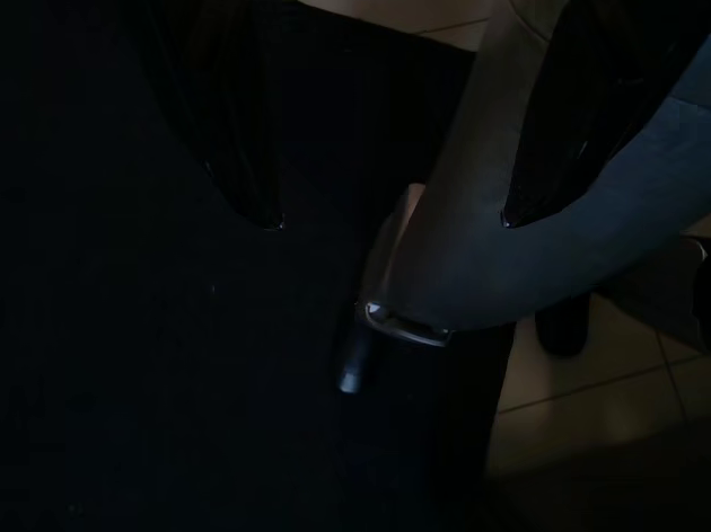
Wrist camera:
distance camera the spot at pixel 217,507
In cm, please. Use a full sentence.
The camera's distance to the spot at pixel 217,507 comes out to 52.7 cm.
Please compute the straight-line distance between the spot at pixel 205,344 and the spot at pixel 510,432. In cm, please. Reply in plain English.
Straight-line distance, the spot at pixel 205,344 to the spot at pixel 510,432: 42.0 cm.
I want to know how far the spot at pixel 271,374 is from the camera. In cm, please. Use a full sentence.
The camera sees the spot at pixel 271,374 at a depth of 56.8 cm.
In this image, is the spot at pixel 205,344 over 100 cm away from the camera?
no
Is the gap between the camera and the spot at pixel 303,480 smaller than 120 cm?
yes
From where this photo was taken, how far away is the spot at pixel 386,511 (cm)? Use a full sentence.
The camera sees the spot at pixel 386,511 at a depth of 53.7 cm.
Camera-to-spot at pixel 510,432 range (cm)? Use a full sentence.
From the lens, the spot at pixel 510,432 is about 59.7 cm away.
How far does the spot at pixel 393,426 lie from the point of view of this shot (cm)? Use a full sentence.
As far as I can tell, the spot at pixel 393,426 is 56.2 cm from the camera.
